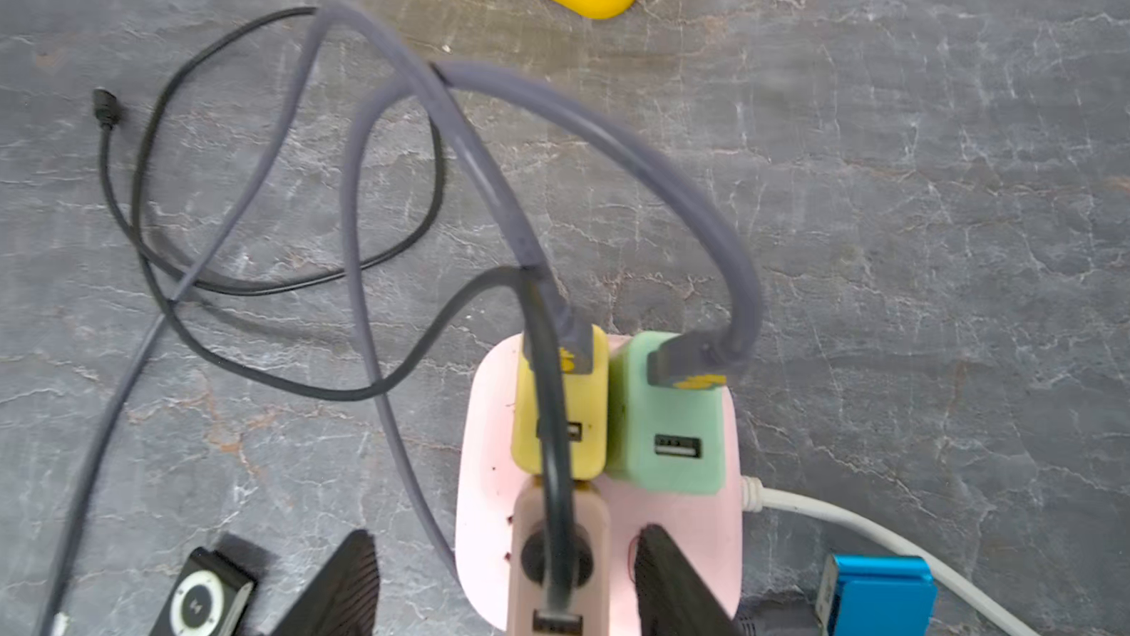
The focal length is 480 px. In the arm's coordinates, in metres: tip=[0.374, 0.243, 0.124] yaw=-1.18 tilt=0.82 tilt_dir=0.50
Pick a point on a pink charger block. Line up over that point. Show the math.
Pink charger block: pixel (703, 521)
Spot straight below the gripper: (512, 544)
Offset right in the picture ≈ 0.058 m
Offset up in the picture ≈ 0.003 m
Picture right, in the arm's axes = (cos(yaw), sin(yaw)) = (cos(-1.18), sin(-1.18)) = (0.381, -0.925)
Picture up, in the arm's axes = (-sin(yaw), cos(yaw)) = (0.925, 0.381)
Move = offset right × picture right + offset up × picture up = 0.058 × (0.381, -0.925) + 0.003 × (0.925, 0.381) = (0.025, -0.053) m
Goal = tip + move = (0.374, 0.243) + (0.025, -0.053) = (0.399, 0.190) m
Distance to move = √(0.025² + (-0.053)²) = 0.059 m
Lined up to begin with (within 0.02 m)? 0.059 ≥ 0.02, so no
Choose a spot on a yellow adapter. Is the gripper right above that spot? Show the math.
Yellow adapter: pixel (584, 387)
Spot straight below the gripper: (512, 544)
Offset right in the picture ≈ 0.020 m
Offset up in the picture ≈ 0.036 m
Picture right, in the arm's axes = (cos(yaw), sin(yaw)) = (cos(-1.18), sin(-1.18)) = (0.381, -0.925)
Picture up, in the arm's axes = (-sin(yaw), cos(yaw)) = (0.925, 0.381)
Move = offset right × picture right + offset up × picture up = 0.020 × (0.381, -0.925) + 0.036 × (0.925, 0.381) = (0.041, -0.005) m
Goal = tip + move = (0.374, 0.243) + (0.041, -0.005) = (0.415, 0.238) m
Distance to move = √(0.041² + (-0.005)²) = 0.041 m
Lined up (within 0.02 m)? 0.041 ≥ 0.02, so no
